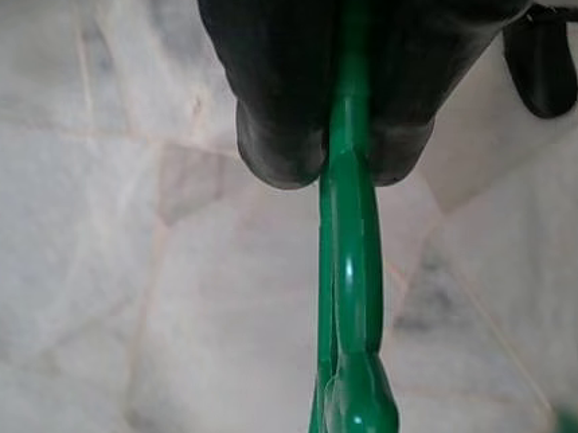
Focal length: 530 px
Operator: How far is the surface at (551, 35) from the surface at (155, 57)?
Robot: approx. 44.9 centimetres
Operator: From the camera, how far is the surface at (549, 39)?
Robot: approx. 57.9 centimetres
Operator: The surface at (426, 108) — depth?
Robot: approx. 7.0 centimetres
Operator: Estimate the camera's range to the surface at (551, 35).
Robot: approx. 58.0 centimetres
